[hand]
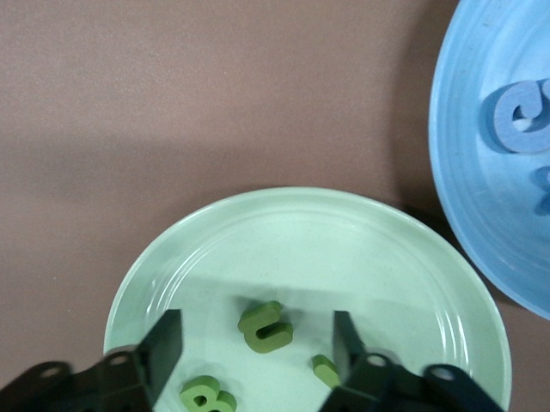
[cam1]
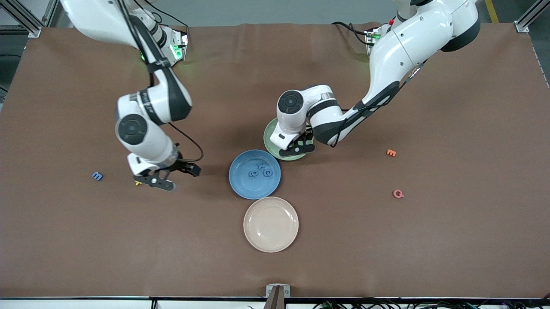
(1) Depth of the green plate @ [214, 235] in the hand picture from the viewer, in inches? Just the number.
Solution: 6.6
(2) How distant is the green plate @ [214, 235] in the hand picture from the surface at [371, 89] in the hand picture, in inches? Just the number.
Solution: 4.1
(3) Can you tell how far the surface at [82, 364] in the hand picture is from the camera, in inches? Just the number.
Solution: 8.0
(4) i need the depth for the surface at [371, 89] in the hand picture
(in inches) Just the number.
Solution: 6.2
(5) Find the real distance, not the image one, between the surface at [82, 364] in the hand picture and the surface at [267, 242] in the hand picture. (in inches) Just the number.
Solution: 5.7
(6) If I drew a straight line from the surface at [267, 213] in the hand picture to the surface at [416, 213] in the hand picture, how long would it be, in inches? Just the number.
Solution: 3.0
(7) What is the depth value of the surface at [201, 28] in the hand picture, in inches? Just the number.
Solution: 6.2
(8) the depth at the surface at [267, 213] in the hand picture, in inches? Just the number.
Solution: 6.4
